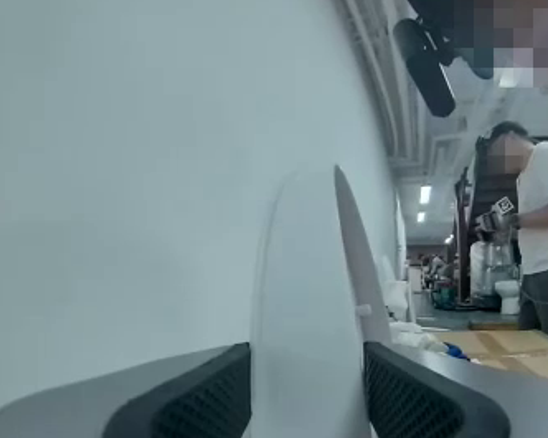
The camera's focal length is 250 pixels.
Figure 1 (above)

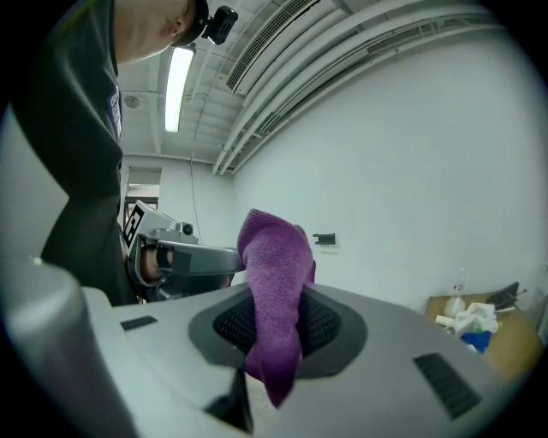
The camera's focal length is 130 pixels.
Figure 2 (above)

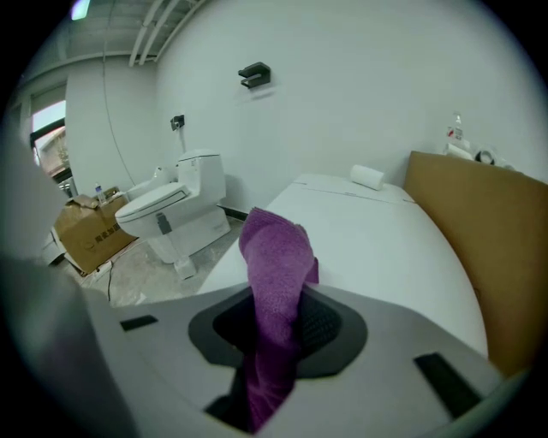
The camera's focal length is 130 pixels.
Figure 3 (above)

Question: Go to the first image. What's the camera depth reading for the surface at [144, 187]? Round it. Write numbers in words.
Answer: Thirteen inches.

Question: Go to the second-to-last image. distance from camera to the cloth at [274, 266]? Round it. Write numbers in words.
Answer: Three inches.

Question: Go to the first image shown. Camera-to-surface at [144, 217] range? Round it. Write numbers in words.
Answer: Thirteen inches.

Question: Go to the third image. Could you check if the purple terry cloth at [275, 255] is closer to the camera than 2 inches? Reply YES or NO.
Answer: NO.

